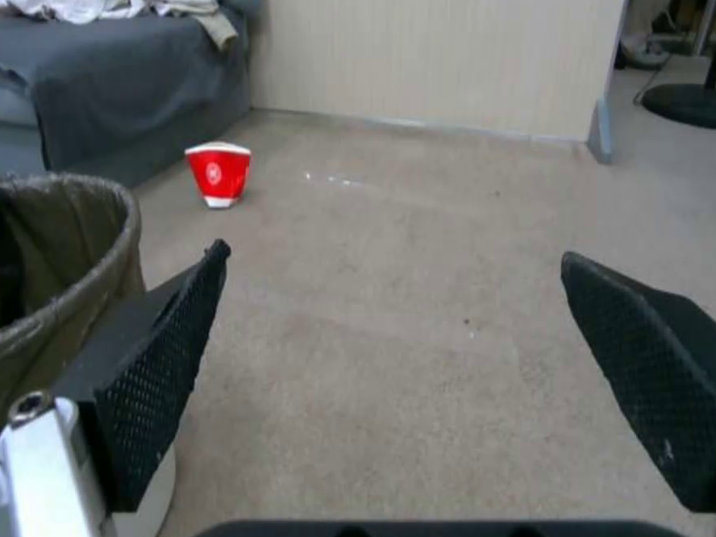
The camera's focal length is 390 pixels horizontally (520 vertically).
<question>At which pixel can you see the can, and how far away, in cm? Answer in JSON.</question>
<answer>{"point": [51, 247], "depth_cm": 44.0}</answer>
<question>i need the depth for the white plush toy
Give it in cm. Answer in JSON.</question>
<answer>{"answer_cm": null}</answer>
